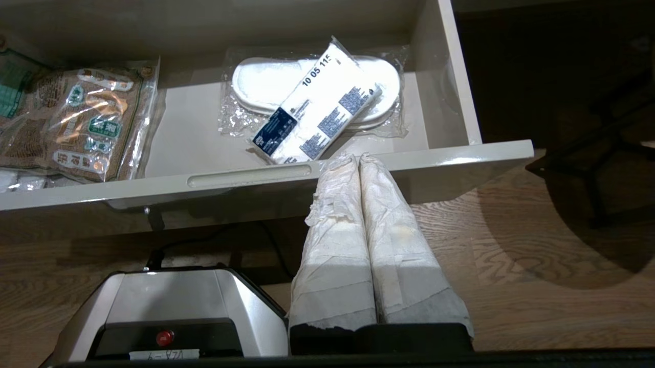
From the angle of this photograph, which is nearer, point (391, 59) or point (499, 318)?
point (391, 59)

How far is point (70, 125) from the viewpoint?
48.3 cm

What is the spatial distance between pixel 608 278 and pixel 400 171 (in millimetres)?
880

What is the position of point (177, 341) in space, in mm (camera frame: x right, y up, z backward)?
(-313, -311, -659)

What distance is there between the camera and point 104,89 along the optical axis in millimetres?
508

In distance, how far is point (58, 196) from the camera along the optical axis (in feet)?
0.988

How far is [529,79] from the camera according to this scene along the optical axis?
0.914 metres

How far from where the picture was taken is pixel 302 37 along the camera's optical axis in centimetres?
53.0

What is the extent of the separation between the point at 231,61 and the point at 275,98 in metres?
0.103

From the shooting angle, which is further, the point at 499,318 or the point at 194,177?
the point at 499,318

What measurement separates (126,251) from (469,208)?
2.978ft

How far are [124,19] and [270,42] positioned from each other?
206 millimetres

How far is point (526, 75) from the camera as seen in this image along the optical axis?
3.006ft

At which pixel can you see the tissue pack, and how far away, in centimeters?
[317,107], 46.2 centimeters

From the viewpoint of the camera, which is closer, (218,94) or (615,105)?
(218,94)

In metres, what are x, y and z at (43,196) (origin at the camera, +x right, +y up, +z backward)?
(-0.269, -0.007, -0.302)

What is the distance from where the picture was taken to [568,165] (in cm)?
85.5

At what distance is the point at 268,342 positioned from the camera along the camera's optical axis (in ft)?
2.105
